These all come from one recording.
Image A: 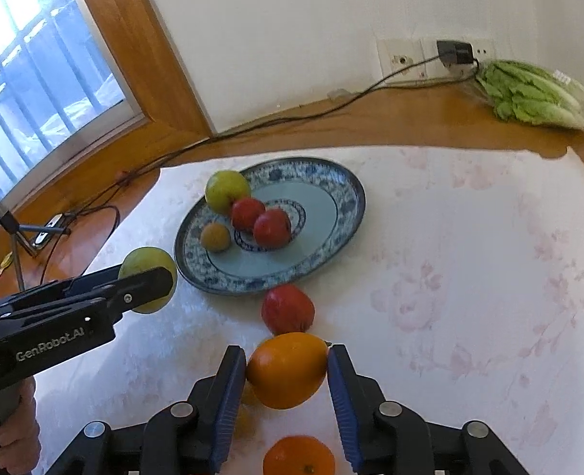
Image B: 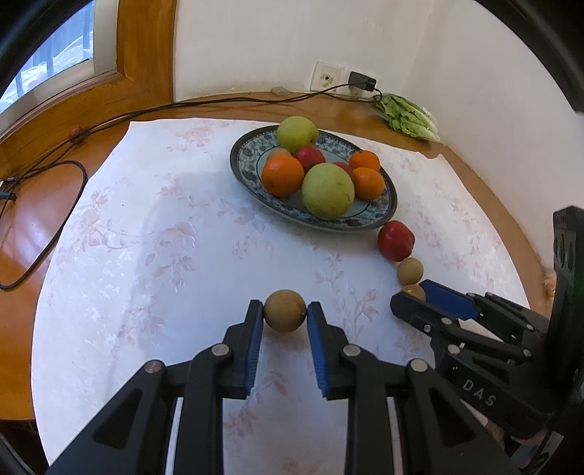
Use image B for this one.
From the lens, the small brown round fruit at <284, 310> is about 4.4 inches away.
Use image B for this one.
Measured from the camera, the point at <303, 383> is 4.5 inches away.
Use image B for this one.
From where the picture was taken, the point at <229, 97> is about 14.4 inches away.
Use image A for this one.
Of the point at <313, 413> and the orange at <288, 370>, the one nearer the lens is the orange at <288, 370>.
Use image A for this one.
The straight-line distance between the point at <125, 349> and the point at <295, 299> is 6.4 inches.
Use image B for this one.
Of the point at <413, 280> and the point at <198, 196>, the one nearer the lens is the point at <413, 280>.
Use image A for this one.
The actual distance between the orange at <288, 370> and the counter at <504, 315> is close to 5.7 inches.
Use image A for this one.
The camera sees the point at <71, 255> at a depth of 15.5 inches.
